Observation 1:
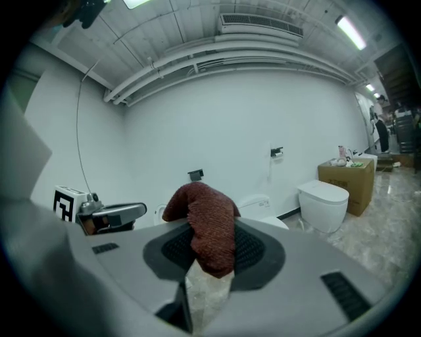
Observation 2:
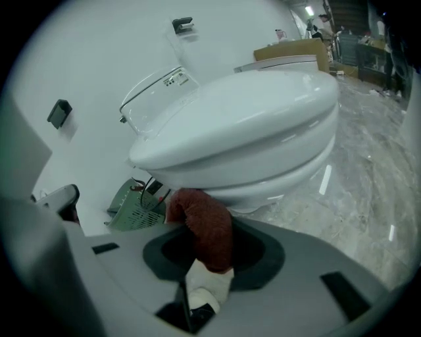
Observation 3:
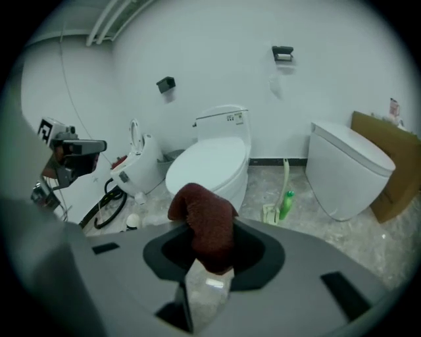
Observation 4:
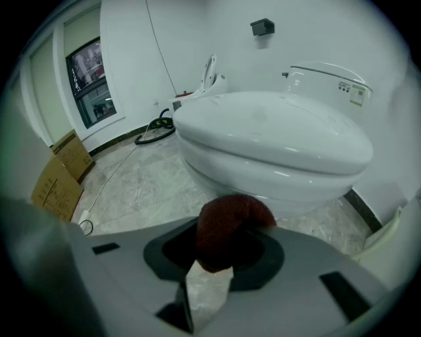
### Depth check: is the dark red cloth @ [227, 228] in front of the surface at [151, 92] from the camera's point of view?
yes

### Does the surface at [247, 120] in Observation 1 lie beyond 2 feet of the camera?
yes

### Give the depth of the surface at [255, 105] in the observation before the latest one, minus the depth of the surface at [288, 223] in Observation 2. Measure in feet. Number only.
1.5

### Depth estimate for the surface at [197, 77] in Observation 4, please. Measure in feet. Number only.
3.8

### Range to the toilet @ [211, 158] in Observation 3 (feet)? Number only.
1.4

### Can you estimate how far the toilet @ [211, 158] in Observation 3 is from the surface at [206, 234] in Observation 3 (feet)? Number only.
1.2

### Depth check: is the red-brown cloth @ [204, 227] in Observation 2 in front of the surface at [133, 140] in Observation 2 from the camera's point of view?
yes

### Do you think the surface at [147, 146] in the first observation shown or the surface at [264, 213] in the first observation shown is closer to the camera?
surface at [264, 213] in the first observation shown

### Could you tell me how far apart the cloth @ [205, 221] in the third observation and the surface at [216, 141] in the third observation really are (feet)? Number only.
1.8

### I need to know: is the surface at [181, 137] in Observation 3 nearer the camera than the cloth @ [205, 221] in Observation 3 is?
no

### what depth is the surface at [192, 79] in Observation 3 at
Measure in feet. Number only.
2.6

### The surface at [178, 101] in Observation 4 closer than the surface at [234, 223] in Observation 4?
no

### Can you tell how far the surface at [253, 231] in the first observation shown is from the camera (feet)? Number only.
0.2

